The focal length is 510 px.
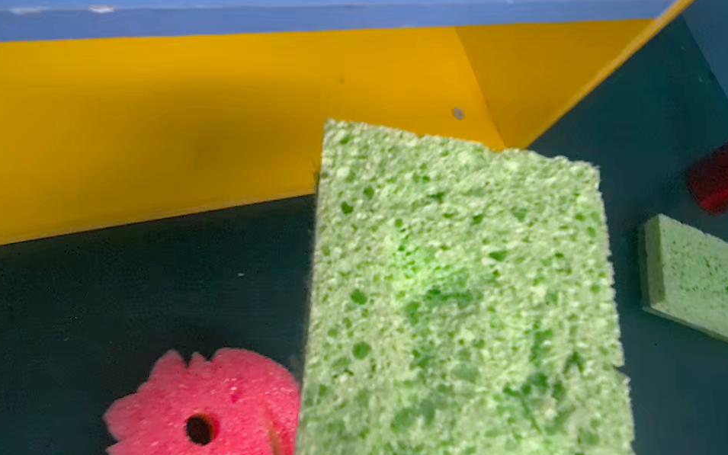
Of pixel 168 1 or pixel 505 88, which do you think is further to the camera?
pixel 505 88

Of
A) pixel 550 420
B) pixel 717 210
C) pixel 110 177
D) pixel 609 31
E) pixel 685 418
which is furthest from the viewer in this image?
pixel 717 210

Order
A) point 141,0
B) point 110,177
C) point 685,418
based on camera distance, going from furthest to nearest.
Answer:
point 685,418 → point 110,177 → point 141,0

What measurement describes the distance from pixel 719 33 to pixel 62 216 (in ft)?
2.062

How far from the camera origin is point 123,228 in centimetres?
27.0

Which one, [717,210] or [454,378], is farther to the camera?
[717,210]

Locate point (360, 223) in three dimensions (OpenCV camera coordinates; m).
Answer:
(-0.002, 0.000, 0.117)

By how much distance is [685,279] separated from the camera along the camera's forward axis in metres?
0.407

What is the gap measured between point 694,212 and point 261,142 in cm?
38.2

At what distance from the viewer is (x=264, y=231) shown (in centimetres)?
30.3

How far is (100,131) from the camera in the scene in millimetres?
274

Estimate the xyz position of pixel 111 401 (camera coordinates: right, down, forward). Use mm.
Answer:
(-126, 81, 234)

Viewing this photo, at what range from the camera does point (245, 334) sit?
274 mm

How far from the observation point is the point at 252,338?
0.275m

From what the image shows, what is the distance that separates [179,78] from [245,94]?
40 millimetres

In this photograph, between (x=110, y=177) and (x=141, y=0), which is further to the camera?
(x=110, y=177)

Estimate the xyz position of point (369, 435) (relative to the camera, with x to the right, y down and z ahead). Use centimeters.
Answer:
(0.0, 3.7, 9.5)

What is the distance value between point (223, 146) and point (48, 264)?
114 millimetres

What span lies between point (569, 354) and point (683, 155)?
46.6 cm

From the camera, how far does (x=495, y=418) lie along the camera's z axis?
10.0cm

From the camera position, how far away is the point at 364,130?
129 mm

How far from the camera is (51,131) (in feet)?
0.863

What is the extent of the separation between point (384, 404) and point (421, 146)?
0.196ft
